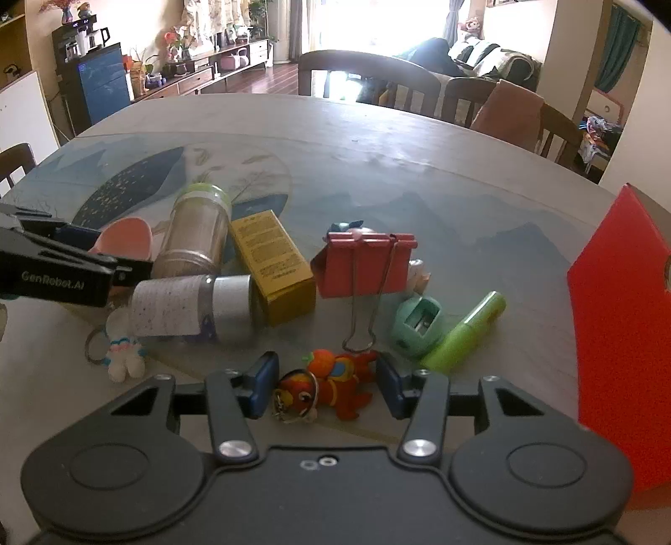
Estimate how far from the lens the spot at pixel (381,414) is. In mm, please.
~149 mm
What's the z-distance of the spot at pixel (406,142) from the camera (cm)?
~36.0 cm
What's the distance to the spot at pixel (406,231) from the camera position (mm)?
~246 mm
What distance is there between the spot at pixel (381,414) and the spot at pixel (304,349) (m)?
~0.057 m
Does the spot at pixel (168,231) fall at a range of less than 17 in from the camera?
Yes
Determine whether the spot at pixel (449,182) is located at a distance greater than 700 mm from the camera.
No
